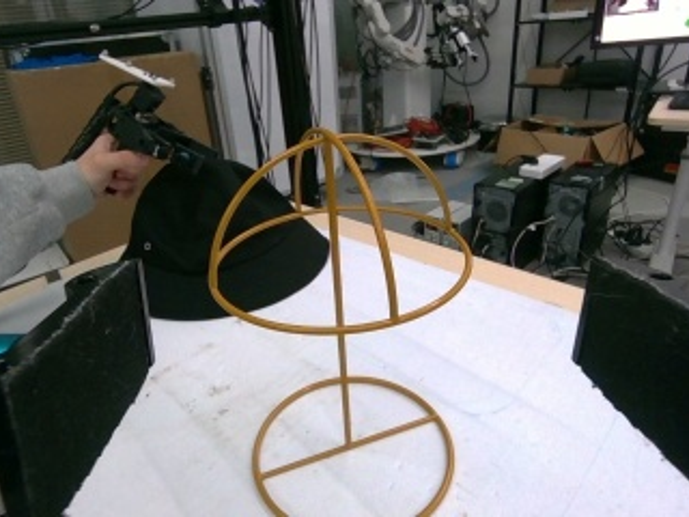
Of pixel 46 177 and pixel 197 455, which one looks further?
pixel 46 177

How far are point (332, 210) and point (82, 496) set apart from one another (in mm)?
299

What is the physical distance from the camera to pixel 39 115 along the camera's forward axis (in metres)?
1.72

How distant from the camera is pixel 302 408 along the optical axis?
0.42m

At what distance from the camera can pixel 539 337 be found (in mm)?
494

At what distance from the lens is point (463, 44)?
3216 millimetres

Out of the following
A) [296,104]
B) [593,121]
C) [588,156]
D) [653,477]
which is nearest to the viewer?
[653,477]

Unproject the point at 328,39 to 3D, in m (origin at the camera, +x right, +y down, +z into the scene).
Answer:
(-0.086, -1.112, 2.371)

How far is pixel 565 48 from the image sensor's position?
125.29 inches

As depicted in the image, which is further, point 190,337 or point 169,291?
point 169,291

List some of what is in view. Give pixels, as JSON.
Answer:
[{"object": "hat", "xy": [225, 240]}, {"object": "stand", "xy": [336, 291]}]

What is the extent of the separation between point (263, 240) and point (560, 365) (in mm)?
389

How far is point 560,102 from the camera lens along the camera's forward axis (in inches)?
128.09

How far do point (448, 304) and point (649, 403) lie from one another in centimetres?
48.6

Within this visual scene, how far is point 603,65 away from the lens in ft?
9.50

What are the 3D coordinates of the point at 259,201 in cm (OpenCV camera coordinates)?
(-12.0, -8.0, 64.9)

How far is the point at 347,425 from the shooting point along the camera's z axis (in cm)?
36.4

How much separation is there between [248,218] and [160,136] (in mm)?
153
